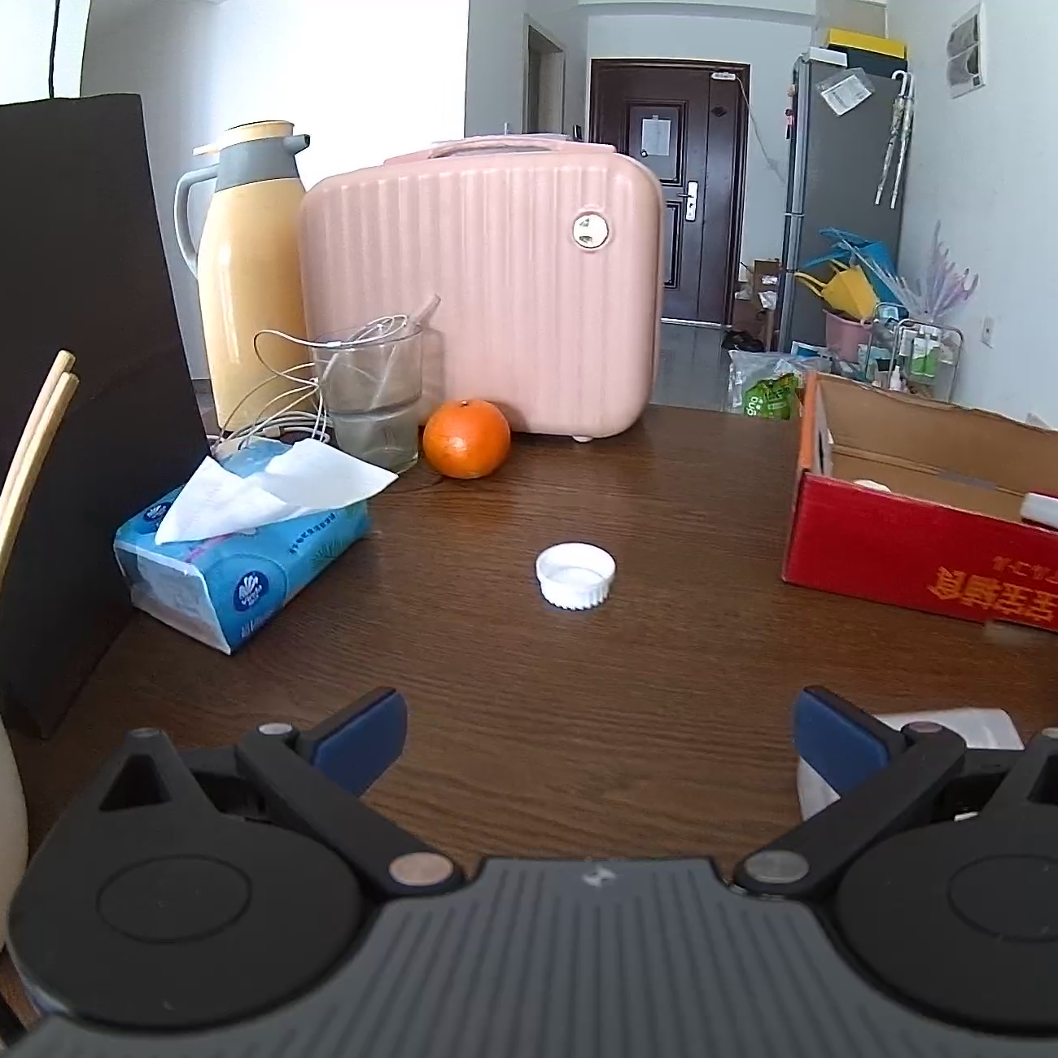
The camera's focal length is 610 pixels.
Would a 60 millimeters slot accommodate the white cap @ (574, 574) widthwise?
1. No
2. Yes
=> 2.
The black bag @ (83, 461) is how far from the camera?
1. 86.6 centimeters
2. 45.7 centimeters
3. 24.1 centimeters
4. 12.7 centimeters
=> 3.
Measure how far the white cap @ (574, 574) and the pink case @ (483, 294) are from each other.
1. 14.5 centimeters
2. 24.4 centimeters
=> 2.
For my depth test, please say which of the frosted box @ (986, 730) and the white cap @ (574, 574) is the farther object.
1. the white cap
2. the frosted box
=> 1.
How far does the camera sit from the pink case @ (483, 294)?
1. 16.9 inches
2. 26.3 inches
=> 1.
